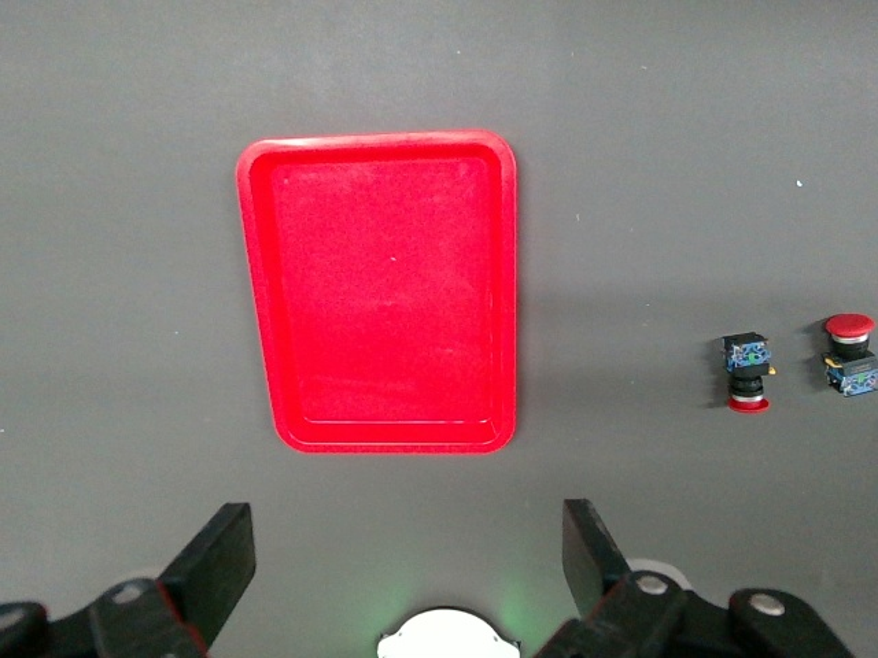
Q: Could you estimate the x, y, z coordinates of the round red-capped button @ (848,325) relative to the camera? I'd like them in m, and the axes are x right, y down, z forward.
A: [0.395, -0.009, 0.513]
